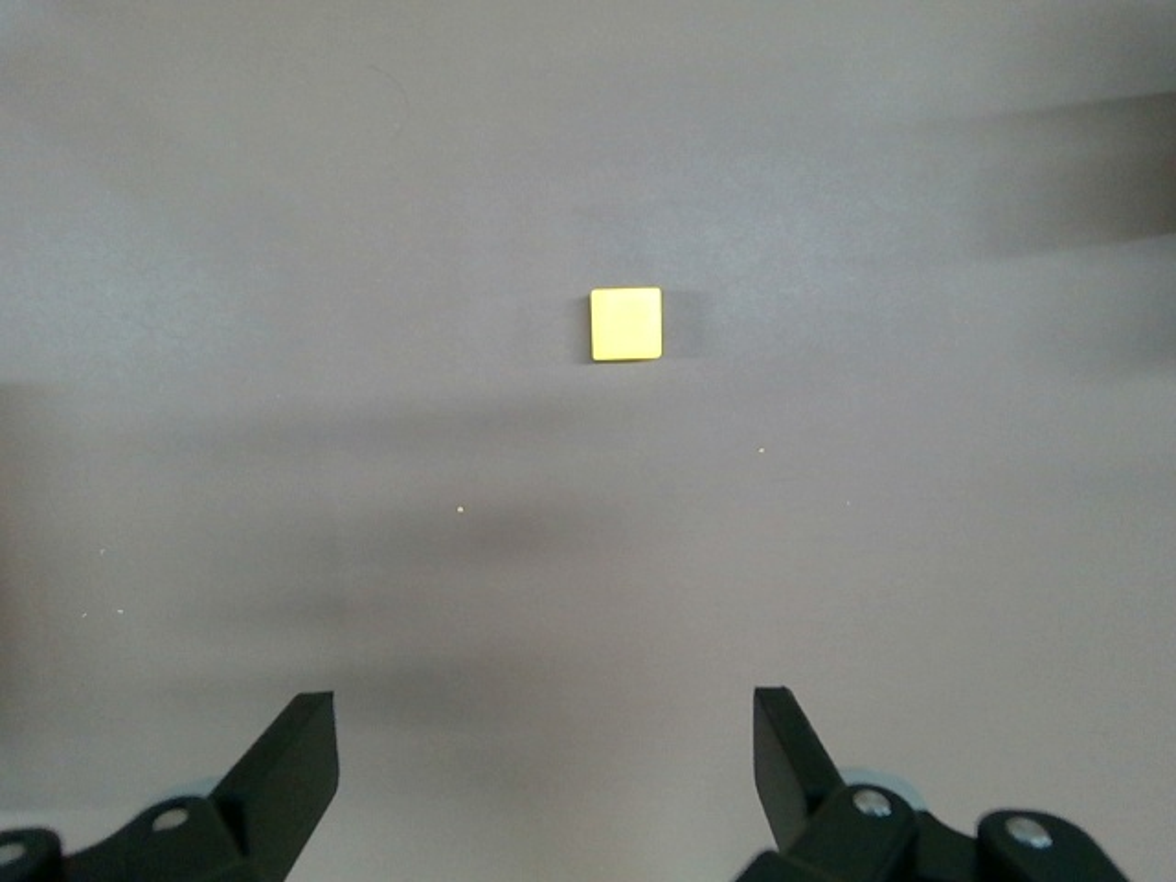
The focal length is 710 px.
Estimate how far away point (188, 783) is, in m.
0.64
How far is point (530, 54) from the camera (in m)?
0.52
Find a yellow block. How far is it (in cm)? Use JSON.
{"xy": [627, 313], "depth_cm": 50.3}
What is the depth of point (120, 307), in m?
0.57
